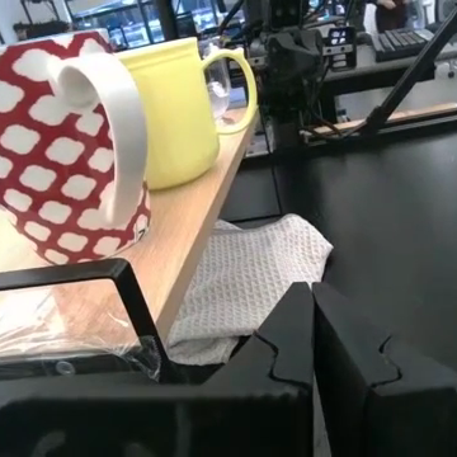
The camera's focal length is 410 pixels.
Operator: how far left-right is the patterned mug at pixel (34,99) relative to the hand
A) left: 107 mm
B) right: 107 mm
Robot: A
Operator: In gripper-forward terms, how far away is the patterned mug at pixel (34,99) from the tips?
A) 112 mm
B) 77 mm
Robot: B
Operator: I need to know which of the handle at pixel (90,78) and the pale yellow handled mug at pixel (164,65) is closer to the gripper fingertips.
A) the pale yellow handled mug
B) the handle
Robot: B
Operator: image from the wrist: is it up or down to get on the patterned mug at pixel (34,99)
A) down
B) up
Robot: B
